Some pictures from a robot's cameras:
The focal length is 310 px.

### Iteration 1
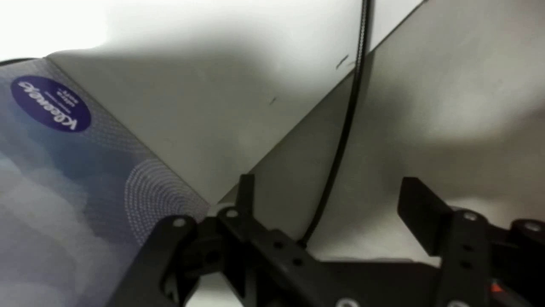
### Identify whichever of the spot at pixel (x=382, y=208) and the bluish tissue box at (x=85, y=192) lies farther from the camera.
the spot at pixel (x=382, y=208)

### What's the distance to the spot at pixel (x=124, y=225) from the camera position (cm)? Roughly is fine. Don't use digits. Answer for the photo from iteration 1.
thirteen centimetres

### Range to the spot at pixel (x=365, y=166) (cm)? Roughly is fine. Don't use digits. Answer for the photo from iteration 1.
seventeen centimetres


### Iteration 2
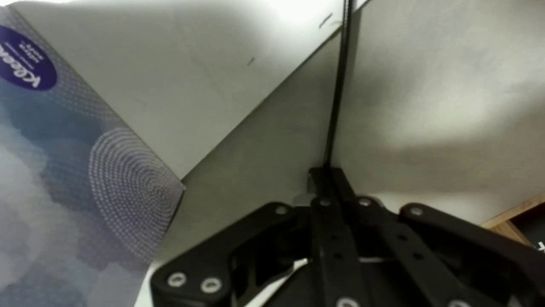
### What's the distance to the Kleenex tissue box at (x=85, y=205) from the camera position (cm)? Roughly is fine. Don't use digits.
twelve centimetres

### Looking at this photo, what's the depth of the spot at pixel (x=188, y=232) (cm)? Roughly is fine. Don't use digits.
twenty centimetres


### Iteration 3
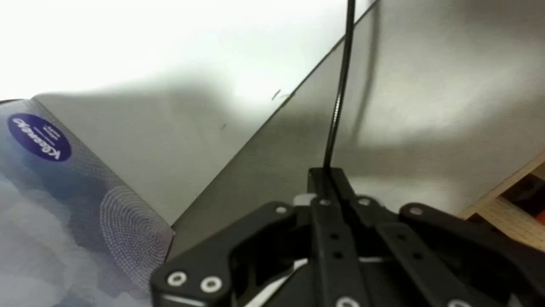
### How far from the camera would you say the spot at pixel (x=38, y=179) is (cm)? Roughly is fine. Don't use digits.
fourteen centimetres

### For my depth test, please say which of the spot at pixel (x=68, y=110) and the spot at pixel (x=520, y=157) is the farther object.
the spot at pixel (x=520, y=157)

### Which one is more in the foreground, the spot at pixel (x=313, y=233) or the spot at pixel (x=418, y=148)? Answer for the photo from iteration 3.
the spot at pixel (x=313, y=233)


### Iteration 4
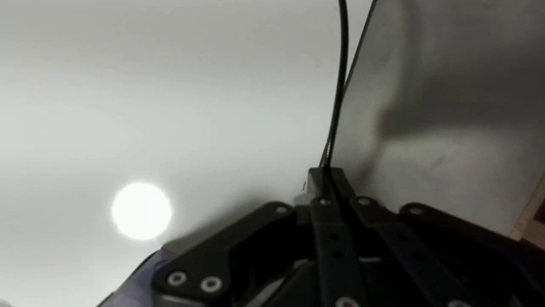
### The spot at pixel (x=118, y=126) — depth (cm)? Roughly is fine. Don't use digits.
twenty-six centimetres

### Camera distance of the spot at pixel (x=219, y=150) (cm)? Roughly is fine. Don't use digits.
twenty-five centimetres

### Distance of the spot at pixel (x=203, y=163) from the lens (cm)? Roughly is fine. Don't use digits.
twenty-six centimetres

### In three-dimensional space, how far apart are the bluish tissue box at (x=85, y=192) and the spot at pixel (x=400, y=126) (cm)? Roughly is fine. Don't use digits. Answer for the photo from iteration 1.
fifteen centimetres

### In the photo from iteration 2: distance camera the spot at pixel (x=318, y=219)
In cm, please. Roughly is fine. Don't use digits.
eleven centimetres

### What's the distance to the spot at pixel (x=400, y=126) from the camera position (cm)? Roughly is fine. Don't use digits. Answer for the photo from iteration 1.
sixteen centimetres

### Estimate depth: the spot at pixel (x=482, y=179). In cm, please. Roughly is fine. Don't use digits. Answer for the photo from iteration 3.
twenty-two centimetres

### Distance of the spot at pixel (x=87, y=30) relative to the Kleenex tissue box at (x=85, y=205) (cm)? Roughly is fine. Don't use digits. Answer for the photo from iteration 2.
eight centimetres

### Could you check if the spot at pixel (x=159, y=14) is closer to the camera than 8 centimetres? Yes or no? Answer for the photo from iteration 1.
no

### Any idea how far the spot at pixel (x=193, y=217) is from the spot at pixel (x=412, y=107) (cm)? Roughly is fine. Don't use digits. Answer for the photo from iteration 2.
fourteen centimetres

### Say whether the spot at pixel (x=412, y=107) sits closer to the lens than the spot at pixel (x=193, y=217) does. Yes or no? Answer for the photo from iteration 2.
yes

